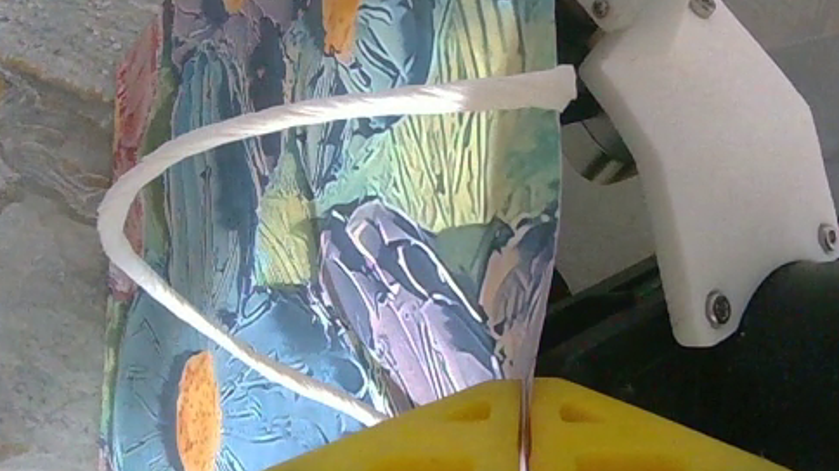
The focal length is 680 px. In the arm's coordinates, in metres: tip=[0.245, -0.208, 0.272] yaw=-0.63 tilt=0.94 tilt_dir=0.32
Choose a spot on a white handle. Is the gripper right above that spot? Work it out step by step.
White handle: pixel (331, 109)
Spot straight below the gripper: (304, 391)
Error right in the picture ≈ -0.017 m, ignoring height (the point only appears right of the landing spot because of the viewpoint)
Error up in the picture ≈ 0.049 m
Picture right, in the arm's axes = (cos(yaw), sin(yaw)) = (cos(-0.63), sin(-0.63)) = (0.808, -0.589)
Picture up, in the arm's axes = (-sin(yaw), cos(yaw)) = (0.589, 0.808)
Move = error right × picture right + error up × picture up = -0.017 × (0.808, -0.589) + 0.049 × (0.589, 0.808) = (0.015, 0.050) m
New position = tip + move = (0.245, -0.208) + (0.015, 0.050) = (0.260, -0.158) m
Length of the move = √(0.015² + 0.050²) = 0.052 m
Lined up (within 0.02 m)? 0.052 ≥ 0.02, so no
